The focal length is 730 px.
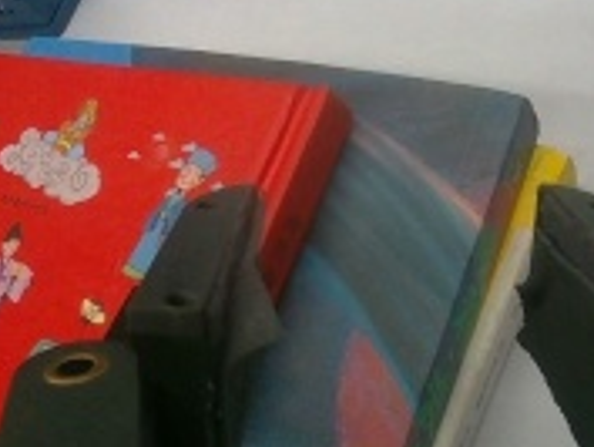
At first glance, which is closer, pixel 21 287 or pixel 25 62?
pixel 21 287

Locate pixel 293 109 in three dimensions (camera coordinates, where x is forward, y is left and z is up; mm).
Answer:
(160, 1, 25)

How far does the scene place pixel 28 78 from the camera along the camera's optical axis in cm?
20.9

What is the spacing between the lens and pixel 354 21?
0.23 m

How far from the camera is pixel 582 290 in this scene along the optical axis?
0.271 ft

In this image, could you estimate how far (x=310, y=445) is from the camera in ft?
0.46

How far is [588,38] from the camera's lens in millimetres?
187

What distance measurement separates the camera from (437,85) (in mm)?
161

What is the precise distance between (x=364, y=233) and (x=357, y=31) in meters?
0.09

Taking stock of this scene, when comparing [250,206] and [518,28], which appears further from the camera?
[518,28]

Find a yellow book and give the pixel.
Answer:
[552, 173]

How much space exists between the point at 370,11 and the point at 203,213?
15.0 centimetres

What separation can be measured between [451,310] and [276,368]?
0.04 m

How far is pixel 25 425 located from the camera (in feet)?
0.20

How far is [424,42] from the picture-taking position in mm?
211

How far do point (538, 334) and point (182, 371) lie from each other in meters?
0.05

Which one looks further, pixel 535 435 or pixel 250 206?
pixel 535 435

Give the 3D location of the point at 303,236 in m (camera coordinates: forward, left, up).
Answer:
(0.157, -0.002, -0.003)
